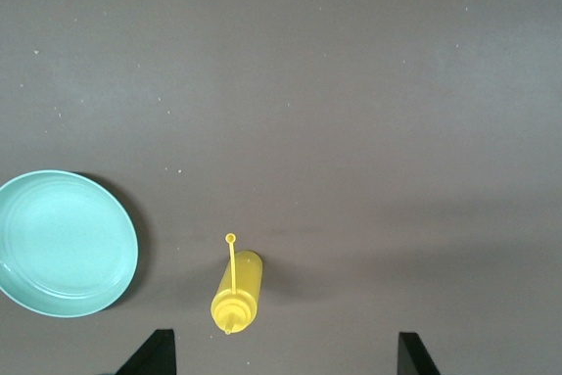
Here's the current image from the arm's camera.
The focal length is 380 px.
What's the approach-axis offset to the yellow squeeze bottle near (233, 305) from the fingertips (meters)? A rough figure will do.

0.21

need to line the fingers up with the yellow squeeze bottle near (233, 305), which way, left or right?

left

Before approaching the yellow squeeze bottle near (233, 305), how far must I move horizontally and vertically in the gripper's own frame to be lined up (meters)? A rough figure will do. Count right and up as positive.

[-0.07, -0.07]

